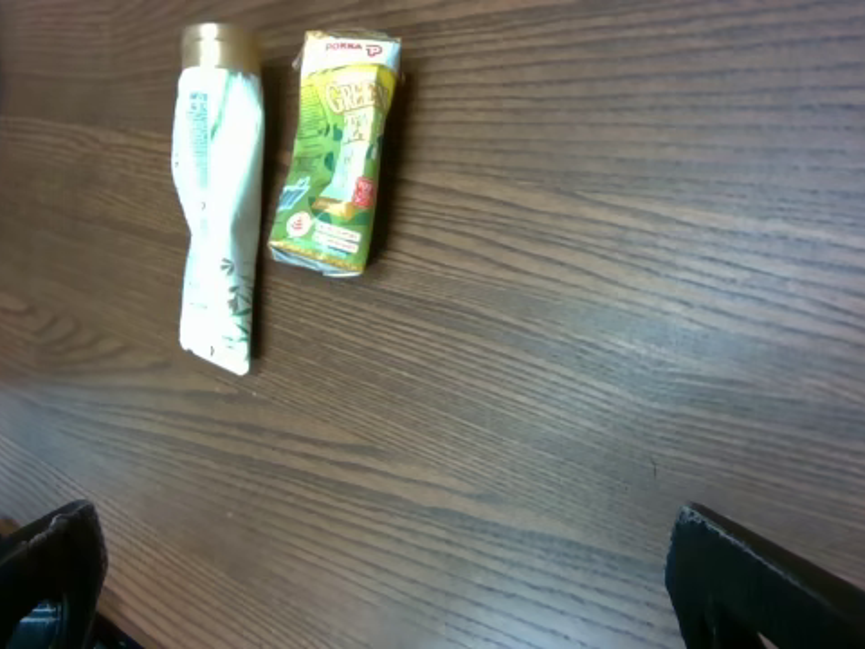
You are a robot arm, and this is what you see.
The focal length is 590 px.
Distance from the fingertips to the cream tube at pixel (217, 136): 31.6cm.
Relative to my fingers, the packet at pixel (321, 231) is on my left.
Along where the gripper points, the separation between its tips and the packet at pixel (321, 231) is 23.8cm.
